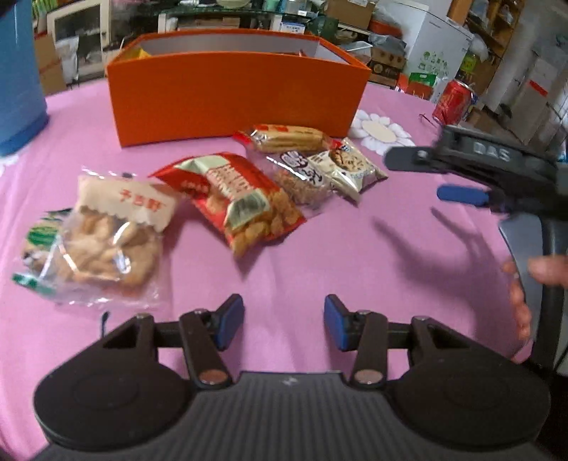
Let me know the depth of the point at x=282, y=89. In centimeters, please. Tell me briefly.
In camera coordinates, the point at x=282, y=89 has a depth of 24.7 centimeters.

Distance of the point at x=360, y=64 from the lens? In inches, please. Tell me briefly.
The point at x=360, y=64 is at a depth of 10.3 inches.

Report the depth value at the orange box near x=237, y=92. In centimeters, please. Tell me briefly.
The orange box near x=237, y=92 sits 23.7 centimeters from the camera.

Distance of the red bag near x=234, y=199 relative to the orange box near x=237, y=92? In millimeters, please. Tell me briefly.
The orange box near x=237, y=92 and the red bag near x=234, y=199 are 142 millimeters apart.

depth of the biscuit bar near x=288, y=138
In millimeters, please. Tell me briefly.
The biscuit bar near x=288, y=138 sits 258 millimeters from the camera.

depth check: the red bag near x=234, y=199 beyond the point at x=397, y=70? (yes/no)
no

